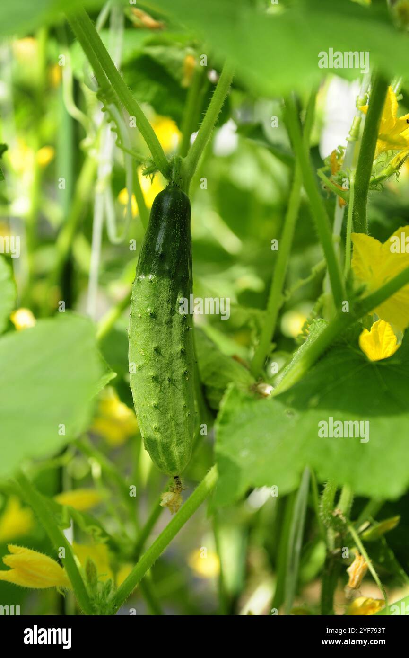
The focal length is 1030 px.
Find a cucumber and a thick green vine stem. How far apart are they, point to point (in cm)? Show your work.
Cucumber: at (163, 334), depth ~ 42.9 cm
Thick green vine stem: at (282, 256), depth ~ 51.2 cm
Gap in the image plane ~ 6.8 cm
Depth gap = 51.2 - 42.9 = 8.3 cm
Distance = sqrt(gap in the image plane**2 + depth gap**2) = sqrt(6.8**2 + 8.3**2) = 10.7 cm
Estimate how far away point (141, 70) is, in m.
0.598
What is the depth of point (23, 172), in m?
0.698
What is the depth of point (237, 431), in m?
0.381
